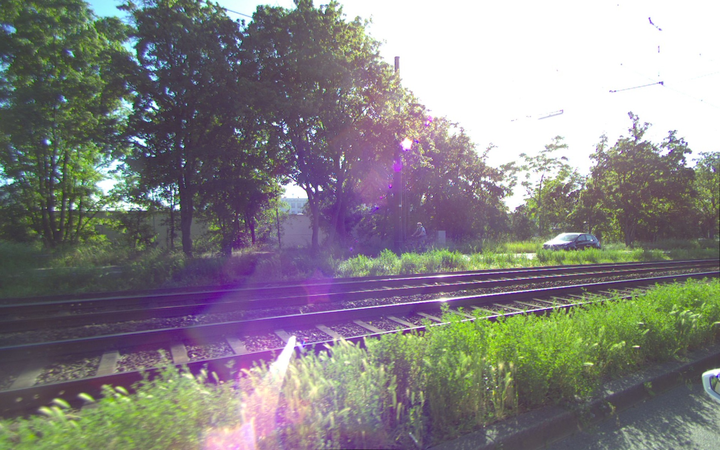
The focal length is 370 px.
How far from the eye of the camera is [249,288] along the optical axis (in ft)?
27.6

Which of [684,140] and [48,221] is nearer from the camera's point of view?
[48,221]

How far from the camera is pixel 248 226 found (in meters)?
27.0

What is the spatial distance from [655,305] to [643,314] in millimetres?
1212

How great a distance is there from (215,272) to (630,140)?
3571 cm

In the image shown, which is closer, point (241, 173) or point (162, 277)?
point (162, 277)

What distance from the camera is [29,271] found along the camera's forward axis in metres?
7.63

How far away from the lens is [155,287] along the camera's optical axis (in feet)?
26.7

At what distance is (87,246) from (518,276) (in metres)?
15.5

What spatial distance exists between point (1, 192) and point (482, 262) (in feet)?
72.5

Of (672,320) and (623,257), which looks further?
(623,257)

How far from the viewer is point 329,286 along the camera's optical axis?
30.2ft

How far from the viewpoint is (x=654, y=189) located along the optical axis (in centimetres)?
3178

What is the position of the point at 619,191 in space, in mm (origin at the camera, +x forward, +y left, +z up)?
(33675, -23431, 3134)

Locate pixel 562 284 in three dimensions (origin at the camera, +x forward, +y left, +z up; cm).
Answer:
(934, -506, -136)

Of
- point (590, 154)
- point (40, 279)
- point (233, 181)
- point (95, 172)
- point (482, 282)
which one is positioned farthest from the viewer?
point (590, 154)

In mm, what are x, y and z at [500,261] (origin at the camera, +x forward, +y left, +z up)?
(14124, -5278, -1235)

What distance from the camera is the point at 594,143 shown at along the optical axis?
3109cm

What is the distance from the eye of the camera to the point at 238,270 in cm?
968

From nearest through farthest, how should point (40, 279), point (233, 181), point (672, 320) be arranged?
point (672, 320)
point (40, 279)
point (233, 181)

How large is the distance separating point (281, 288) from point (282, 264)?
5.24 feet

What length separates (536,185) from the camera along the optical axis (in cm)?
4910

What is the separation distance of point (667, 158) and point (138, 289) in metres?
38.1
